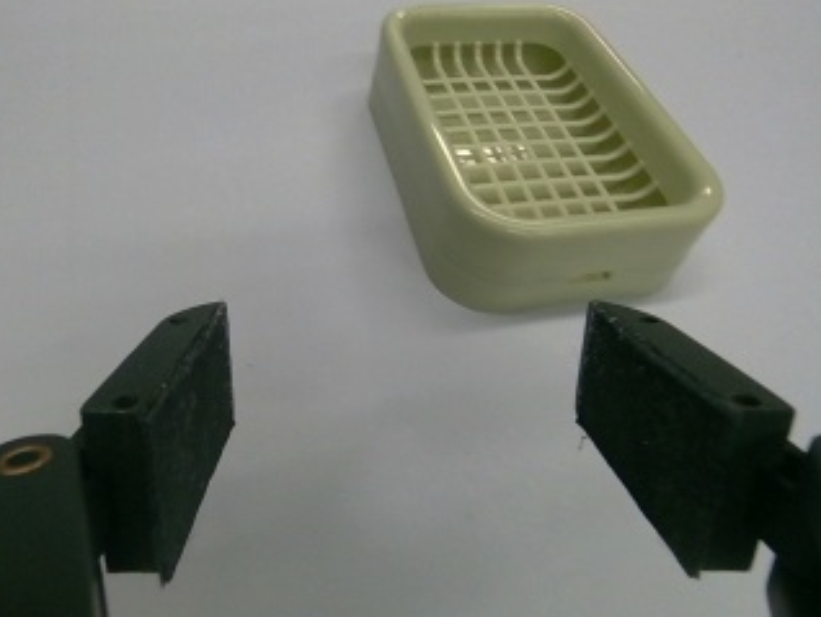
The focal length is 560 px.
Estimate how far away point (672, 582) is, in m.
0.130
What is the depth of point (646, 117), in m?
0.186
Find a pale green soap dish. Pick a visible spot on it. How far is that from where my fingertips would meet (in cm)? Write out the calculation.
Where the fingertips would meet: at (396, 344), depth ~ 11.4 cm
Pale green soap dish: at (558, 187), depth ~ 18.6 cm
Ahead = object depth - fingertip depth = 18.6 - 11.4 = 7.2 cm
Right of the fingertips ~ 6.0 cm
Down from the fingertips ~ -4.7 cm
Straight-line distance = sqrt(ahead**2 + right**2 + down**2) = sqrt(7.2**2 + 6.0**2 + (-4.7)**2) = 10.5 cm
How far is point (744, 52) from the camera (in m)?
0.275
